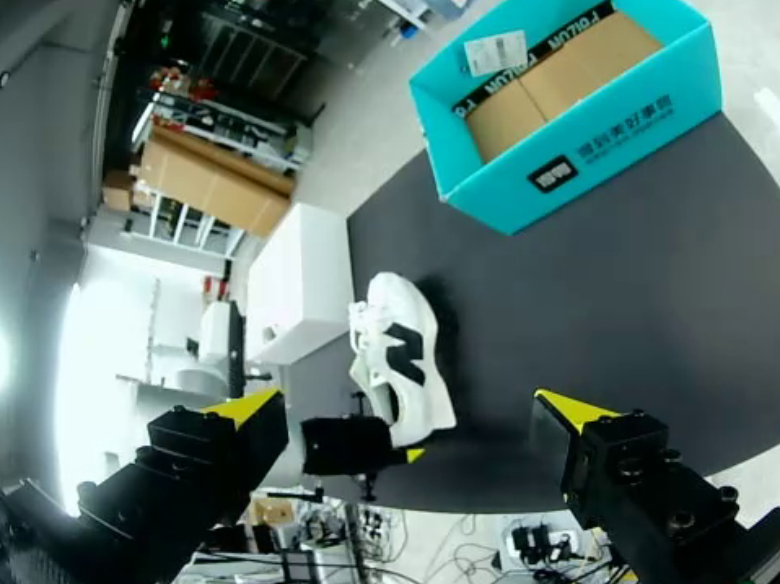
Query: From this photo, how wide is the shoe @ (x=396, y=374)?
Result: 12.7 centimetres
